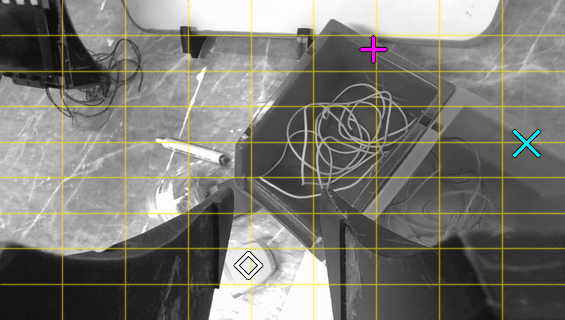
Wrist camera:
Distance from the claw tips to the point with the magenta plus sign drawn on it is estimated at 0.159 m.
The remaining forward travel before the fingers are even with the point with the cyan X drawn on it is 0.055 m.
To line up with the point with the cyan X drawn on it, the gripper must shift right.
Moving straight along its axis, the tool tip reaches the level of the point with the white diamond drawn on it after 0.025 m.
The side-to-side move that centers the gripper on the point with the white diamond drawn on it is 0.035 m to the left.
